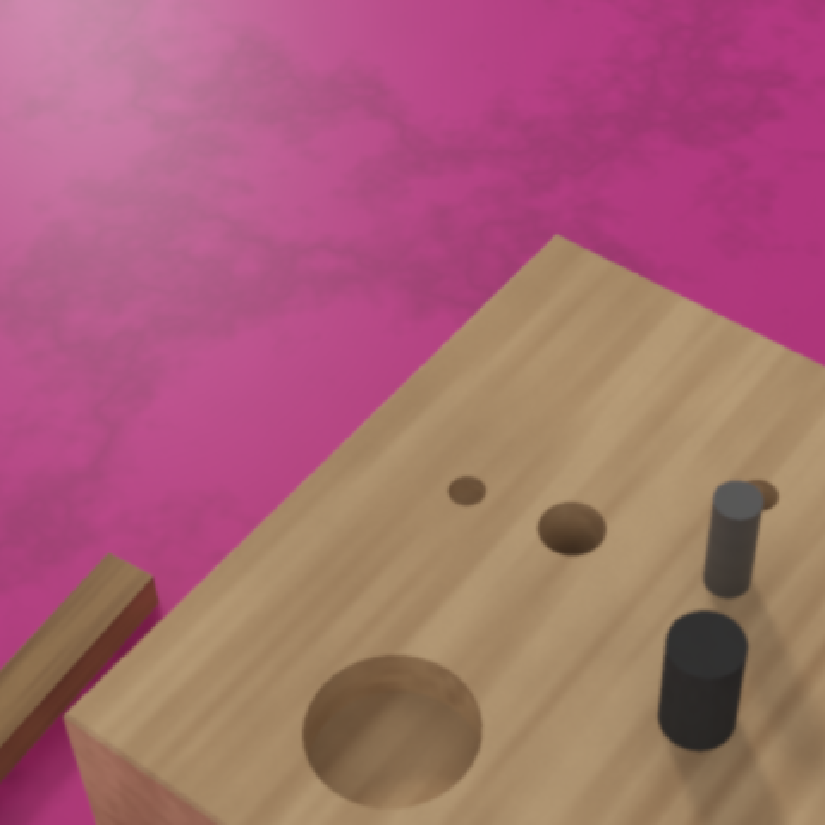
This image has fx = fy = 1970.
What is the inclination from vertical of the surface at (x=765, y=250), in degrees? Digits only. 90
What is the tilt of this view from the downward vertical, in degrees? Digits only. 41
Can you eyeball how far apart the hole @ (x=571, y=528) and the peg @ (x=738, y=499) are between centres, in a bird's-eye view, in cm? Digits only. 2.2
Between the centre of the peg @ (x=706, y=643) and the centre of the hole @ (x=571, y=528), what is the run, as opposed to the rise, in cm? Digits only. 3.3
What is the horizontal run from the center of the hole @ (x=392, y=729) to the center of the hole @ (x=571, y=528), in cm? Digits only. 3.8
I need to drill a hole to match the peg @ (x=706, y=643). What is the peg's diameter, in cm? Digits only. 1.0
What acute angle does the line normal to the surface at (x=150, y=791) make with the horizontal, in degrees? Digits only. 0
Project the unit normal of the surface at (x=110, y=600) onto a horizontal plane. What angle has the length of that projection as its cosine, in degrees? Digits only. 90
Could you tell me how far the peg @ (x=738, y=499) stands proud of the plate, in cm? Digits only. 1.6
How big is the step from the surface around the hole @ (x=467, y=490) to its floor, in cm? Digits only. 0.3
